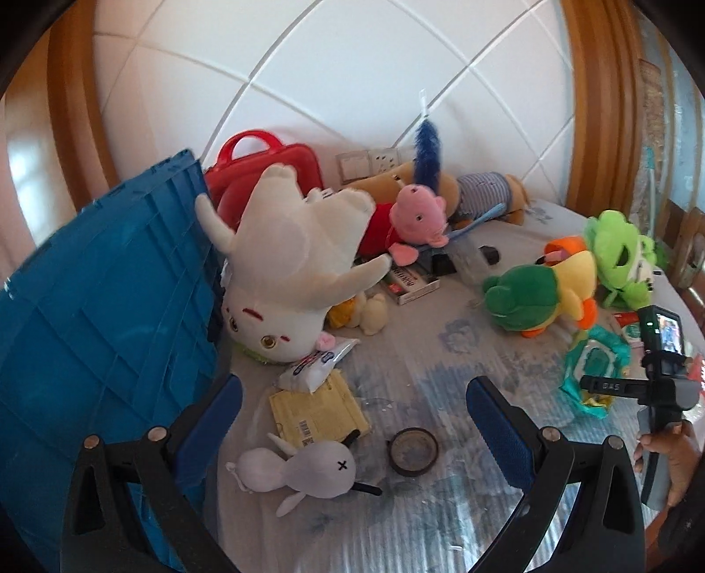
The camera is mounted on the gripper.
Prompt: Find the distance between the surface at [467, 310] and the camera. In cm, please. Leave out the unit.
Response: 41.3

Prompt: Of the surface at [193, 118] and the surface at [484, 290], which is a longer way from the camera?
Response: surface at [193, 118]

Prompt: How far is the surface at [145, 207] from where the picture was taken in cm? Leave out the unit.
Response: 19.3

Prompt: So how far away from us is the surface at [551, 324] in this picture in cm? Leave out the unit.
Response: 35.6

